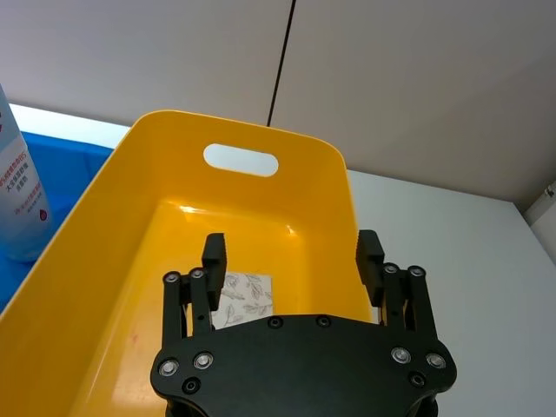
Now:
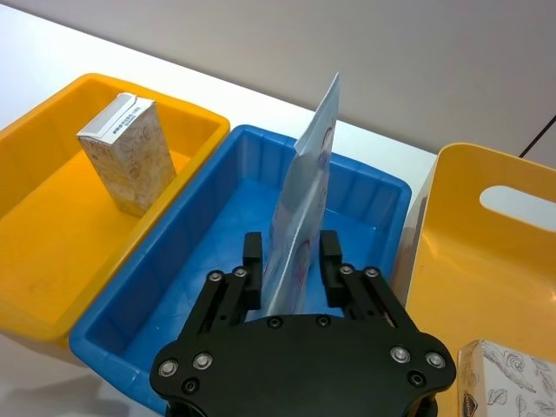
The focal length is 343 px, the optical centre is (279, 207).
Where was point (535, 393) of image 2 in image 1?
[247, 300]
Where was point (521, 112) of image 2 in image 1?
[249, 94]
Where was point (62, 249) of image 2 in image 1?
out of view
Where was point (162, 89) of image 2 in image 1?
out of view
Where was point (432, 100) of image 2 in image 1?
[179, 91]
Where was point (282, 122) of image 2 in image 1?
[44, 126]
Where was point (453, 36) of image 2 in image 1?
[172, 33]
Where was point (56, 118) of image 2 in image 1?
out of view
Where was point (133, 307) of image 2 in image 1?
out of view
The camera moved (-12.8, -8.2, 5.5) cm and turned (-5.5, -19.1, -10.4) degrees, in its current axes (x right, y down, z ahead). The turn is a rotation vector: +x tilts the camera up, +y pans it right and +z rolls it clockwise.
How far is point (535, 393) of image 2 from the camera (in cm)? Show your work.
In image 1: (247, 300)
Lens distortion: small
With the camera's turn undone = (247, 300) rotated by (5.5, 19.1, 10.4) degrees = (348, 270)
Disparity in x = 348 - 535 = -187 px
Pixels from centre = 348 - 279 = 69 px
Depth = (focal length * move right - pixels from centre * move ahead) / disparity = (343 * (-12.8) - 69 * 5.5) / (-187) = (-4390.4 - 379.5) / (-187) = -4769.9 / (-187) = 25.5 cm
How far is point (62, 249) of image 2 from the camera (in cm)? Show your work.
In image 1: out of view, so can't triangulate
Depth by eye ~ 31.3 cm
